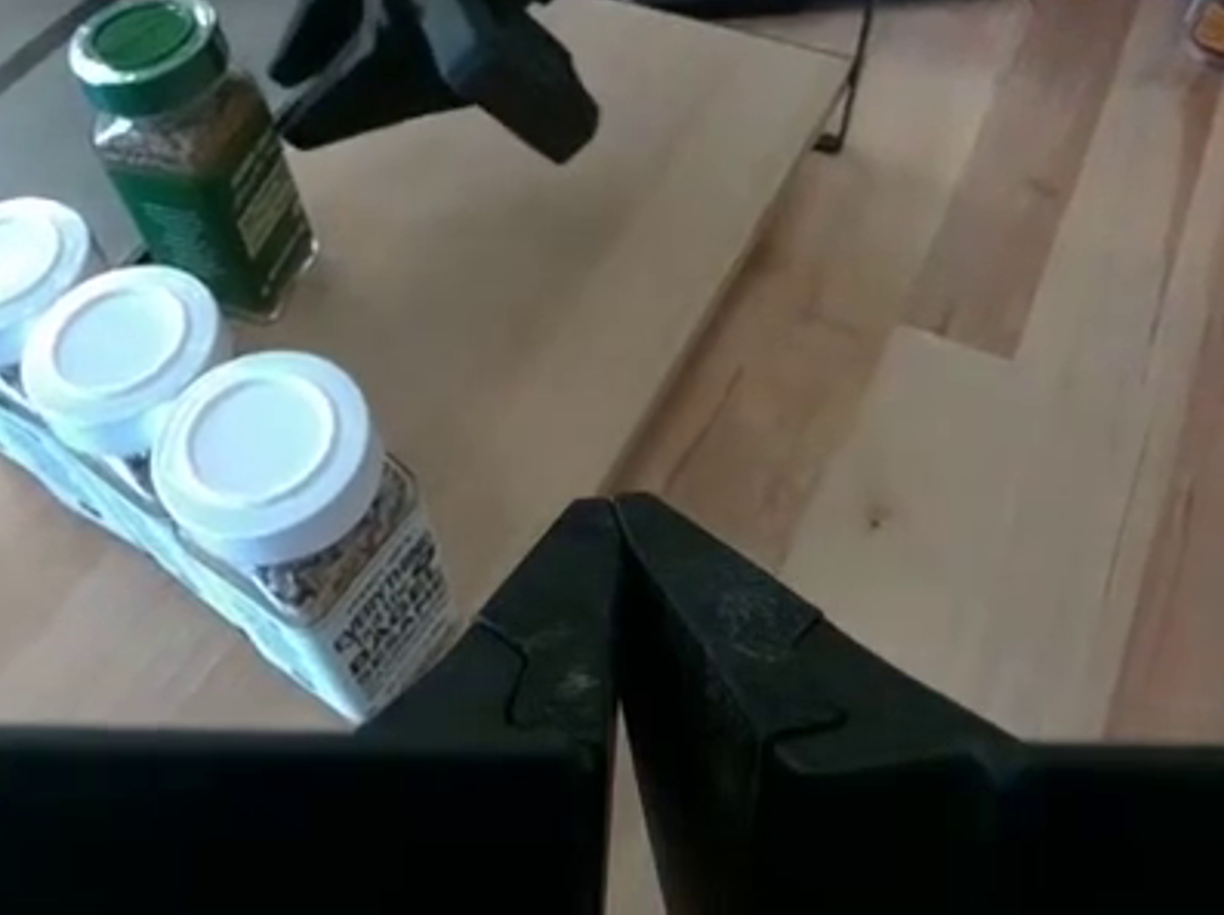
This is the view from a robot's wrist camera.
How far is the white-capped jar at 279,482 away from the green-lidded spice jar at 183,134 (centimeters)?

The real-world distance between the white-capped jar at 279,482 and the green-lidded spice jar at 183,134 is approximately 14.8 centimetres.

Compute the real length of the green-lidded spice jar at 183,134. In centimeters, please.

Lengthwise, the green-lidded spice jar at 183,134 comes in at around 11.3 centimetres.

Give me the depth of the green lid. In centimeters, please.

Looking through the camera, the green lid is about 28.4 centimetres away.

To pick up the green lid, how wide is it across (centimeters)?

Edge to edge, the green lid spans 4.2 centimetres.

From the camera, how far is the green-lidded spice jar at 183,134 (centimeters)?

Measured from the camera, the green-lidded spice jar at 183,134 is 29.5 centimetres away.

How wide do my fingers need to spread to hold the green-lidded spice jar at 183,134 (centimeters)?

The real width of the green-lidded spice jar at 183,134 is roughly 5.2 centimetres.

